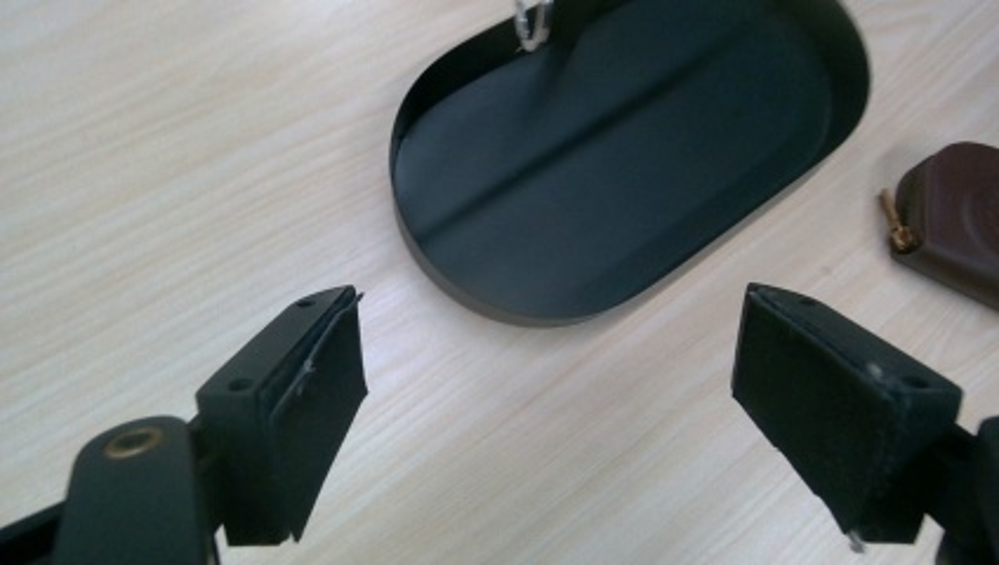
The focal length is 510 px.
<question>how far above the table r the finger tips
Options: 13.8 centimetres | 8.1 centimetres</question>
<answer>13.8 centimetres</answer>
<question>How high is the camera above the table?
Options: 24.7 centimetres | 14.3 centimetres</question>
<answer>24.7 centimetres</answer>
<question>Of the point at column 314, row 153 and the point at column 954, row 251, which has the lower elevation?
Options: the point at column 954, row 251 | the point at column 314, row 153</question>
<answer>the point at column 314, row 153</answer>
